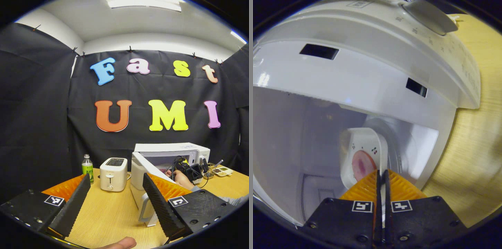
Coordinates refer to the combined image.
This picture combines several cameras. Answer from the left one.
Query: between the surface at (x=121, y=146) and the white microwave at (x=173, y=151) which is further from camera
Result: surface at (x=121, y=146)
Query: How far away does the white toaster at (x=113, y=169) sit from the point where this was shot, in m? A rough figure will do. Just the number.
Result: 0.44
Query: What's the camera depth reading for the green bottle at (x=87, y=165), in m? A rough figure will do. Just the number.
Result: 0.49
